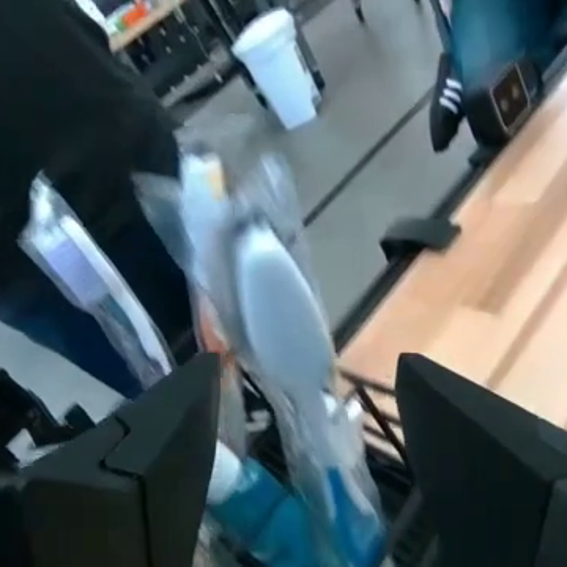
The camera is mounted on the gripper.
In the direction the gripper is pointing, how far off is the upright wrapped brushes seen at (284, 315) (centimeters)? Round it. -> Estimated 5 centimeters.
